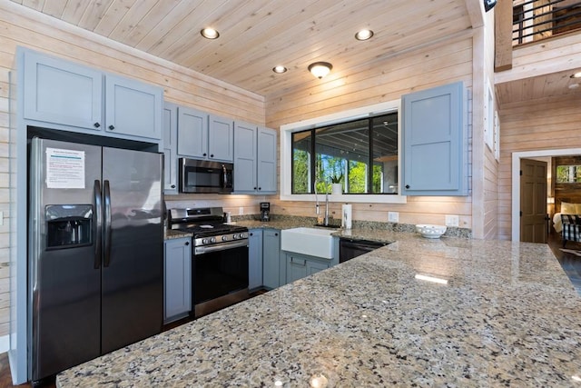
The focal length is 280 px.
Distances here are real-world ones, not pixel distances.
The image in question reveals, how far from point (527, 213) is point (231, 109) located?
17.0ft

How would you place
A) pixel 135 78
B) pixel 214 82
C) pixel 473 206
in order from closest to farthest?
pixel 473 206, pixel 135 78, pixel 214 82

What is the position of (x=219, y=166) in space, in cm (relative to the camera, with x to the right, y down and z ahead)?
(-87, -33, 339)

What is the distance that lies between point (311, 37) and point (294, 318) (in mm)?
2715

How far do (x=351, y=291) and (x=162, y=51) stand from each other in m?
3.19

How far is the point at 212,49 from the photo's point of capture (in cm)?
299

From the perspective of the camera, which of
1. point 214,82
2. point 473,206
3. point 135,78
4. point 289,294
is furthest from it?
point 214,82

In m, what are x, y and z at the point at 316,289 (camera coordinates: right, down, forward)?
(0.11, 0.40, 1.16)

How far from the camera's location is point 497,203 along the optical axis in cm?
463

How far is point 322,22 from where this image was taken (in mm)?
2520

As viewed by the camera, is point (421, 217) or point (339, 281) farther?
point (421, 217)

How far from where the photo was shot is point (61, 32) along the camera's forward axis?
8.46 ft

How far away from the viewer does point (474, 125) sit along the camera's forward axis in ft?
8.28

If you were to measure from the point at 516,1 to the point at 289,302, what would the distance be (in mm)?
6746

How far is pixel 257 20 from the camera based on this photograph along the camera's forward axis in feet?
8.20

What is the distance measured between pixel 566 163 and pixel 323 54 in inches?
375

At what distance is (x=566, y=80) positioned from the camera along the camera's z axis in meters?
3.51

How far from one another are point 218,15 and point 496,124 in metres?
3.89

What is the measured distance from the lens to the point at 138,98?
8.25ft

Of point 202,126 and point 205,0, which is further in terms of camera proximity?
point 202,126

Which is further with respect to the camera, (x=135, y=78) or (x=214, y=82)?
(x=214, y=82)

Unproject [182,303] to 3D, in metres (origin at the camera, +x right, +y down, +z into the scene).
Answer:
(-1.08, 1.08, 2.77)

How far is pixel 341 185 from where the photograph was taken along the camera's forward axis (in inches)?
143
